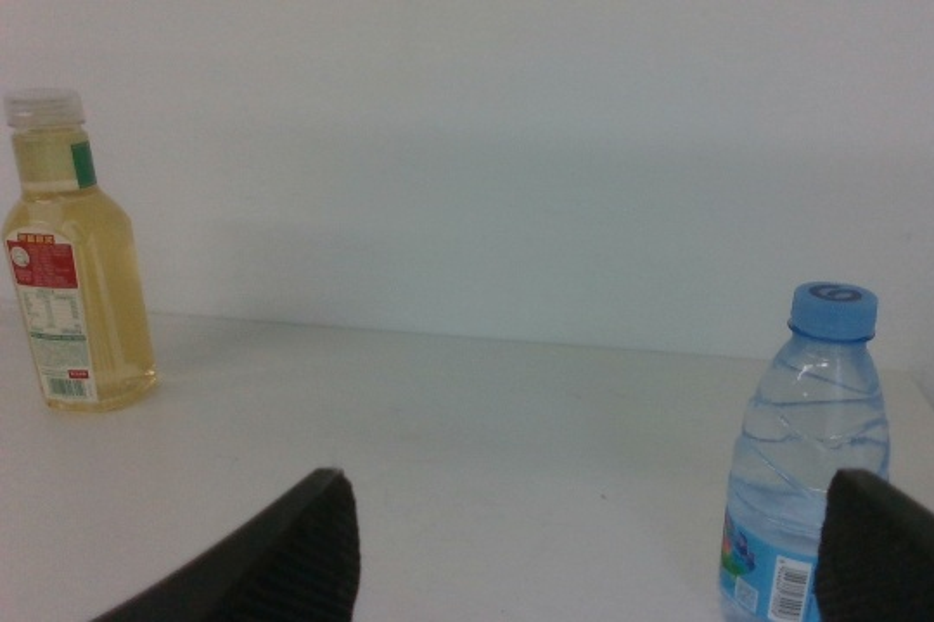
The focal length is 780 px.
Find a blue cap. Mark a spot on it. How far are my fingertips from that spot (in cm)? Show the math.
Where the fingertips would meet: at (596, 518), depth ~ 11.9 cm
Blue cap: at (832, 304), depth ~ 30.2 cm
Forward = object depth - fingertip depth = 30.2 - 11.9 = 18.3 cm
Right of the fingertips ~ 10.1 cm
Down from the fingertips ~ -3.4 cm
Total distance = sqrt(forward**2 + right**2 + down**2) = sqrt(18.3**2 + 10.1**2 + (-3.4)**2) = 21.2 cm
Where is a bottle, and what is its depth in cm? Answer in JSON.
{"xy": [813, 434], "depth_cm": 31.1}
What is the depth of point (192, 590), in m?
0.08
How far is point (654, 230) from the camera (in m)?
0.62
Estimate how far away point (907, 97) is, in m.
0.56
